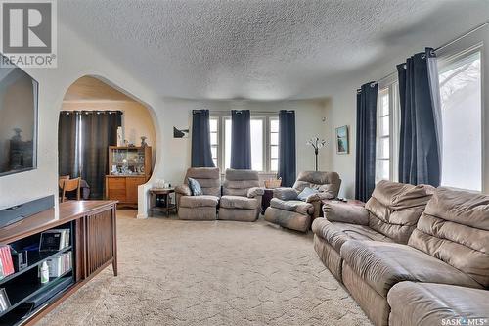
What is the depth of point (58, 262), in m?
1.824
